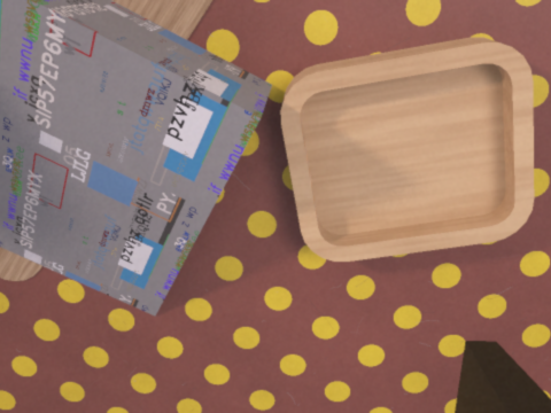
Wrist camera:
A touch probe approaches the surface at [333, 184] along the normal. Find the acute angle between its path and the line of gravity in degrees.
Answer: 0 degrees
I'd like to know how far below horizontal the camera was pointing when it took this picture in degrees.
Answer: 67 degrees
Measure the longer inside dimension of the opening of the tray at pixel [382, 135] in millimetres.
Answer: 83 mm
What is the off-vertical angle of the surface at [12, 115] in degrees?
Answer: 66 degrees
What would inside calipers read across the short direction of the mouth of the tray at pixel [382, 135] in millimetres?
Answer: 69 mm
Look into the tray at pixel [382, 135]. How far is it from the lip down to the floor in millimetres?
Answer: 12 mm
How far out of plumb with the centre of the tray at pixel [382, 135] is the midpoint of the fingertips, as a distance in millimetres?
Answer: 58 mm
